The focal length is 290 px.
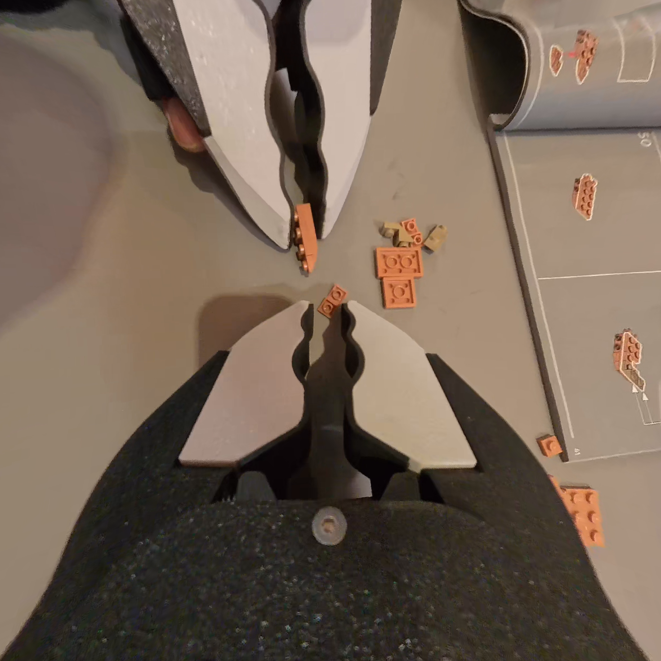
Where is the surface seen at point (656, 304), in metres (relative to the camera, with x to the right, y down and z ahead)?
(0.180, -0.015, 0.162)

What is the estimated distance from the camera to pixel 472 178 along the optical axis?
16.9 cm

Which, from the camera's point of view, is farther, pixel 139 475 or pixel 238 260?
pixel 238 260

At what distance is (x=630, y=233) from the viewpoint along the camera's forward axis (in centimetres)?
16.8

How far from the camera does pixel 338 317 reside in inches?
5.82

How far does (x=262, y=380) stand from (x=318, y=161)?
9.8 cm

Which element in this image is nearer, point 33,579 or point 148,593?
point 148,593

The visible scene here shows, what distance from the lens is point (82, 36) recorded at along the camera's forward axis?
0.160m

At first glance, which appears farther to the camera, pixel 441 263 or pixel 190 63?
pixel 441 263

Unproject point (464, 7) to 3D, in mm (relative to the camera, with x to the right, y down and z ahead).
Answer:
(89, -214, 189)

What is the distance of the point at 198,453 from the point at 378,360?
5.6cm

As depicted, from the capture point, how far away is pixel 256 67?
0.312 feet

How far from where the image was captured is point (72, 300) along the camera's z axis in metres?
0.137

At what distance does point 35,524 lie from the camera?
121 mm

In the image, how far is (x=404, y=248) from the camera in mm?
153

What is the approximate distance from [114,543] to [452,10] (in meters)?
0.307

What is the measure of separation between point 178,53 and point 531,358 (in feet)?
0.632
